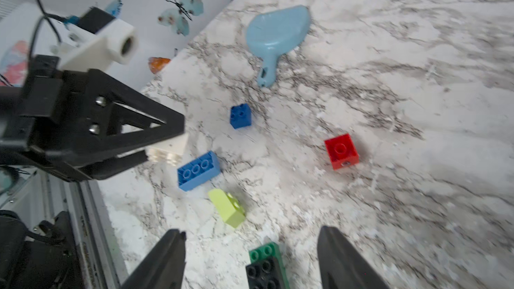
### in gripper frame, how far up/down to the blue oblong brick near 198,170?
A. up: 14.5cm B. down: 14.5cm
B

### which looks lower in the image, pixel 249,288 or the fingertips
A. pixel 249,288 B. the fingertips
A

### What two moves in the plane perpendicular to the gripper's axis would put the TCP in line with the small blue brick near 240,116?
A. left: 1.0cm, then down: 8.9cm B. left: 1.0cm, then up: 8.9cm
A

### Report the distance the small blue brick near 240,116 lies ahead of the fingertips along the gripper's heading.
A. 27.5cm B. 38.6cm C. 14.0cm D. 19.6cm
A

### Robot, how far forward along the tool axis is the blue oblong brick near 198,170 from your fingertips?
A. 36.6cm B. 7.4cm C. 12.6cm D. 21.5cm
D

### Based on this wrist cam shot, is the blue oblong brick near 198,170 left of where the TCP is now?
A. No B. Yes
B

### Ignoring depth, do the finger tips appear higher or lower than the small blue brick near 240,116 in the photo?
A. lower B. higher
A

